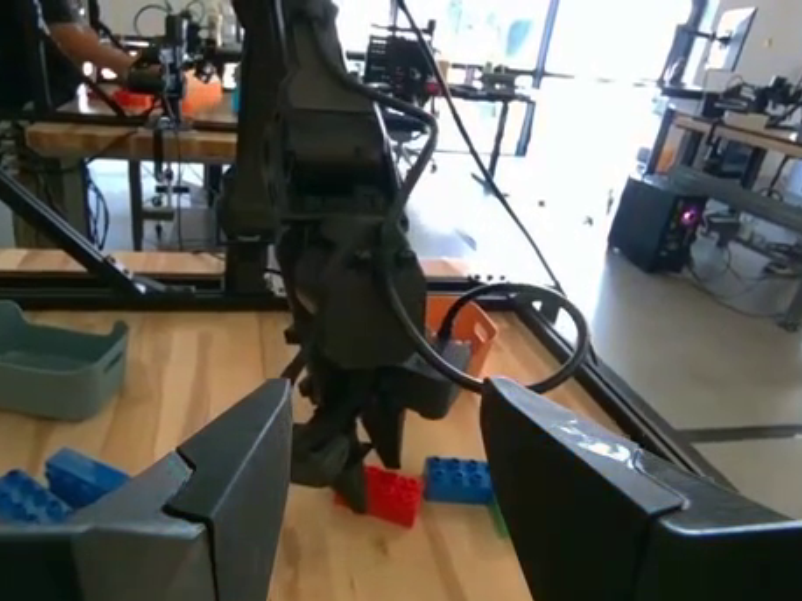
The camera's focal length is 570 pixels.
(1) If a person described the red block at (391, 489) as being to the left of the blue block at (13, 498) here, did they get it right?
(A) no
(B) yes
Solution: (A)
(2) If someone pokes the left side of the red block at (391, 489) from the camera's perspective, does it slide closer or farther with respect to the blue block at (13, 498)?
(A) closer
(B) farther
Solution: (B)
